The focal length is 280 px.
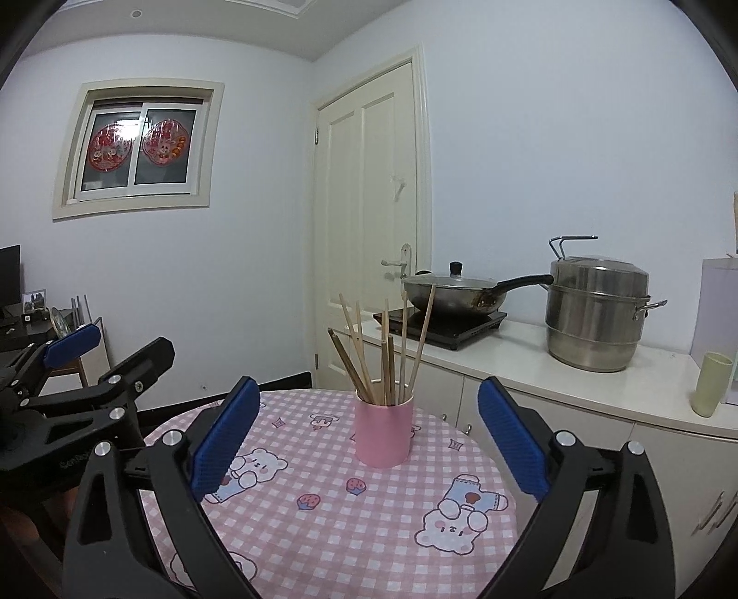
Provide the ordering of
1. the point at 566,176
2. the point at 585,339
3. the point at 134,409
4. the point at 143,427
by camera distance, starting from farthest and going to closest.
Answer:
1. the point at 143,427
2. the point at 566,176
3. the point at 585,339
4. the point at 134,409

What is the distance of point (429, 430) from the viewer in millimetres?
445

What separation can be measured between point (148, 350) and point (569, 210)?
3.406ft

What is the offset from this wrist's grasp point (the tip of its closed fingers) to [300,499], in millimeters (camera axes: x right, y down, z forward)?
(-85, 213, 156)

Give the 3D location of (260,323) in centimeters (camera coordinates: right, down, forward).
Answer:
(-69.3, 15.3, 174.4)

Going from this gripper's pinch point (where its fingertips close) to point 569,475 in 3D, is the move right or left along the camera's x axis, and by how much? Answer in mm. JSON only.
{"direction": "right", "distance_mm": 55}

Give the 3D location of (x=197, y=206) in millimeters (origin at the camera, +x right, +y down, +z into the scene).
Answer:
(-988, -544, 1377)

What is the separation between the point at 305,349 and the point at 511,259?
4.997ft

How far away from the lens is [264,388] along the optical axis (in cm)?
180.3

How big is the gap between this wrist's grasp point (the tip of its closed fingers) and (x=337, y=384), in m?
1.776

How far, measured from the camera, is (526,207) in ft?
2.770

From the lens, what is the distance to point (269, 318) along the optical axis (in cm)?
178.3

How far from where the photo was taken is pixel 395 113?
3.941 feet

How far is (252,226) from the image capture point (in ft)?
5.334

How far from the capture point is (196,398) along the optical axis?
148.7 cm

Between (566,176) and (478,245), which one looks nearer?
(566,176)

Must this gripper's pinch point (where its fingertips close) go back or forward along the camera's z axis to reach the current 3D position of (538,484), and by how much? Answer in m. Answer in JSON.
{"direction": "back", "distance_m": 0.065}

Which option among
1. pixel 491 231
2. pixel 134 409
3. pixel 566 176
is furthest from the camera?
pixel 491 231

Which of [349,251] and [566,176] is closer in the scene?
[566,176]

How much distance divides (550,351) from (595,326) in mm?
164

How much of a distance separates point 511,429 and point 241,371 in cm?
187.3

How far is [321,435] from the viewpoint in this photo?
429 mm

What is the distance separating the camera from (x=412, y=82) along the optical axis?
1085mm

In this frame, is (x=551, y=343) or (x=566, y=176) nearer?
(x=551, y=343)

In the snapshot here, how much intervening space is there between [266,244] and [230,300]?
416mm

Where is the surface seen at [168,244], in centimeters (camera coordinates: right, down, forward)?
(-112.1, -31.2, 129.7)

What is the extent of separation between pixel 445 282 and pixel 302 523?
73.1 centimetres
